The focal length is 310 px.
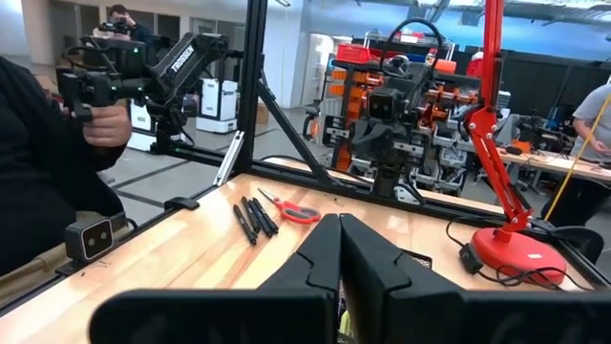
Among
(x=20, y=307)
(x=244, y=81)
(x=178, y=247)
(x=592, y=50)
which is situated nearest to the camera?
(x=20, y=307)

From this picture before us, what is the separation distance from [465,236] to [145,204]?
2.205 metres

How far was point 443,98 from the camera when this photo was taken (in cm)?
215.6

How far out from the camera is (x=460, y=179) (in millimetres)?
2217

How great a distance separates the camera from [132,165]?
292.1 cm

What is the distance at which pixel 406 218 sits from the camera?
2.197ft

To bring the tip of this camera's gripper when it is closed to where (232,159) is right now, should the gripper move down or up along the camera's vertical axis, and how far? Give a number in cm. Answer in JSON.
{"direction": "up", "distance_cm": 5.6}

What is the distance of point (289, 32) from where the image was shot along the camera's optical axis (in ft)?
15.626

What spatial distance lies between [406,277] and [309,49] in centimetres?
514.0

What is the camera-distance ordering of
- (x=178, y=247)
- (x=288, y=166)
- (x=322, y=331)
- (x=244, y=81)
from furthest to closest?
(x=288, y=166) → (x=244, y=81) → (x=178, y=247) → (x=322, y=331)

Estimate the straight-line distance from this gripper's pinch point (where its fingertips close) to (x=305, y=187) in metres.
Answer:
0.650

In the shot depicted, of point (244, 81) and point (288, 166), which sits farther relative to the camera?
point (288, 166)

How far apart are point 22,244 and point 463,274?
637mm

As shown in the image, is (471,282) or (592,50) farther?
(592,50)

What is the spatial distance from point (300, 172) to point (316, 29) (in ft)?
14.765

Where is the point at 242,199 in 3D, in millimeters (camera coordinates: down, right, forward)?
(50, -130, 632)

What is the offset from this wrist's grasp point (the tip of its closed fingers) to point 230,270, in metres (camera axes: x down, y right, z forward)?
(0.114, -0.116, 0.318)

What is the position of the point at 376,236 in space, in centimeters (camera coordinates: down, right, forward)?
(1.6, 1.9, 8.2)

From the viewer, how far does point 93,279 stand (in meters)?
0.372

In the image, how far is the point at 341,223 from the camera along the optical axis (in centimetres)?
9.5

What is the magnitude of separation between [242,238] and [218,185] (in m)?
0.221

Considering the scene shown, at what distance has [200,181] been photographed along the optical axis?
2797 millimetres

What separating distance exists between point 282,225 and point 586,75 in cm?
443.9

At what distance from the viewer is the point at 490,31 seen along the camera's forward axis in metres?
0.441

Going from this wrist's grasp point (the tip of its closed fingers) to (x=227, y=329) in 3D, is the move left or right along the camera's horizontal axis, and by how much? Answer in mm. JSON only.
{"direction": "left", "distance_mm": 20}

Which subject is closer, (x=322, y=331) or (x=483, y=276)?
(x=322, y=331)

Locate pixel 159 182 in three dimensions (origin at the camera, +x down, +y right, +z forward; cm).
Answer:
(6.3, -126.9, 266.3)
